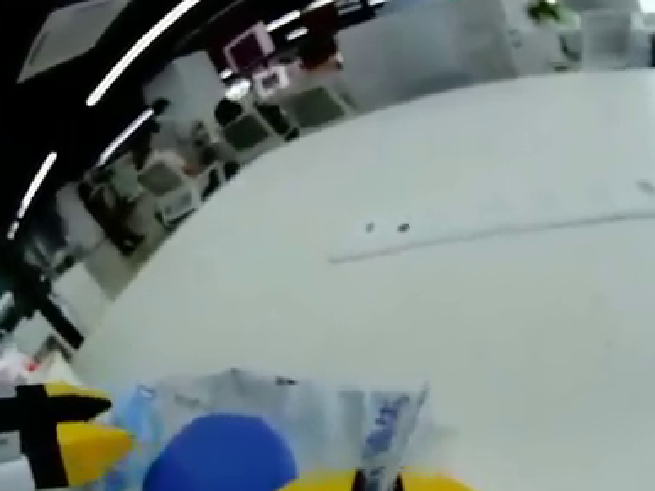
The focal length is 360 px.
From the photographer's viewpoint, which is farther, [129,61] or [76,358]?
[129,61]

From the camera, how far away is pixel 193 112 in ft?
16.26

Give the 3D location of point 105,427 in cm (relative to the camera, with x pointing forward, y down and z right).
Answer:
(15.0, 9.0, -12.6)

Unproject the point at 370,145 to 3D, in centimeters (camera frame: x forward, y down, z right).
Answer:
(54.0, -15.6, 6.3)

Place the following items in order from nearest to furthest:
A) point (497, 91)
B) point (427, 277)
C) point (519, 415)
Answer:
1. point (519, 415)
2. point (427, 277)
3. point (497, 91)

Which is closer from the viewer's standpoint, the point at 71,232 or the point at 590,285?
the point at 590,285

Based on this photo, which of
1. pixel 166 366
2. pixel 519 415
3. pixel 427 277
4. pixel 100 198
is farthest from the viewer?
pixel 100 198

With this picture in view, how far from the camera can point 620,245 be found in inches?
6.35

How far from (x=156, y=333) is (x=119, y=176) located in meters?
5.55

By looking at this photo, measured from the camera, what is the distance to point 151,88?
4.66 meters

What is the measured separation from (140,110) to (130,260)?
2.38m

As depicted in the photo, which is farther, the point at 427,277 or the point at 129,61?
the point at 129,61

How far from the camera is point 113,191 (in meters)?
4.82

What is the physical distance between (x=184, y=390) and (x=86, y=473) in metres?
0.09

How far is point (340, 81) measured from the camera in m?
1.96

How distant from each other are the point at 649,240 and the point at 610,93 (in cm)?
41.3

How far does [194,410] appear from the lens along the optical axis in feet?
0.61

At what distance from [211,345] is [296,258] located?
10.6 cm

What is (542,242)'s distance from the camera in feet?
0.64

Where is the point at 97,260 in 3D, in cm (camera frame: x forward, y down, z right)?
(442.2, 5.0, -333.8)

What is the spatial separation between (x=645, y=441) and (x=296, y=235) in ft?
1.09

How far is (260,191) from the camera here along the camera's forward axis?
60.2cm

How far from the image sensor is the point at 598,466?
0.08 metres
